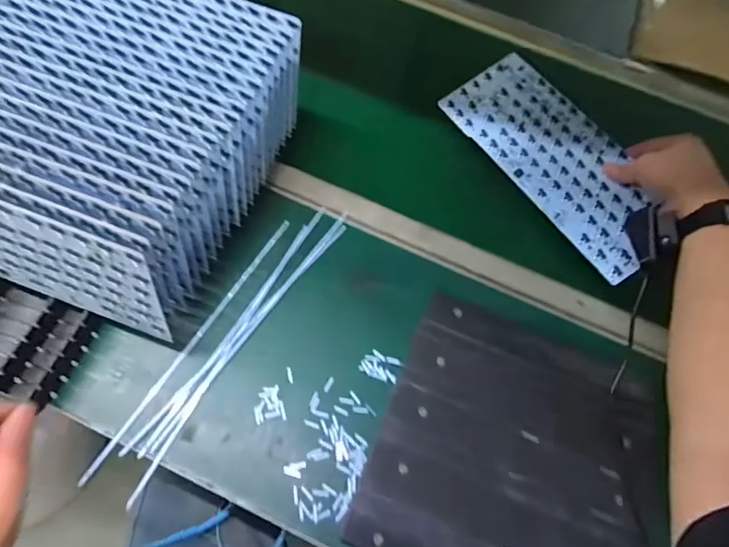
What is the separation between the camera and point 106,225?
0.334 metres

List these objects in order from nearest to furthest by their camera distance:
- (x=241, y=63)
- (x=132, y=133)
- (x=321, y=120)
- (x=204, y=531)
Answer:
(x=132, y=133), (x=241, y=63), (x=204, y=531), (x=321, y=120)

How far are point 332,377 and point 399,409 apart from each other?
0.233 feet

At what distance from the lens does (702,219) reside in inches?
15.55

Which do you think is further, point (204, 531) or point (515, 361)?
point (204, 531)

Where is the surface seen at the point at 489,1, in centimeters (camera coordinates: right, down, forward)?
(25.1, -54.8, 92.1)

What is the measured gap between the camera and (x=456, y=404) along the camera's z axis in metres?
0.432

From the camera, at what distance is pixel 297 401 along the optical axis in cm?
43.0

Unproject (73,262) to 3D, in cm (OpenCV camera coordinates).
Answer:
(-22.9, -0.9, 36.1)

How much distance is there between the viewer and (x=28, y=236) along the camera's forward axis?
1.158 feet

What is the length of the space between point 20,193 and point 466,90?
0.495 m

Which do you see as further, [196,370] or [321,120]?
[321,120]

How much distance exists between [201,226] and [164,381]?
0.150 meters

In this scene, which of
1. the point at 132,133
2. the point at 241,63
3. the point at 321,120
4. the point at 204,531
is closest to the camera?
the point at 132,133

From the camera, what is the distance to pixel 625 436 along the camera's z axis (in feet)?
1.412

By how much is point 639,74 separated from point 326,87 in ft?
1.668

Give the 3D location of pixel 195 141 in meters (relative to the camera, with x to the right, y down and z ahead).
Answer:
(-0.142, -0.111, 0.384)

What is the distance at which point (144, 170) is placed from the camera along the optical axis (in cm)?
36.3

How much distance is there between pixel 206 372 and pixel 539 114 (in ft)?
1.588

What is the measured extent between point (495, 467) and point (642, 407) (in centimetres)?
15.3

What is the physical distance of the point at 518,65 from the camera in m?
0.592

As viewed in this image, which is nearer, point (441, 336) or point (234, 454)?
point (234, 454)

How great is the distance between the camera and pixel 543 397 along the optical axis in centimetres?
43.4
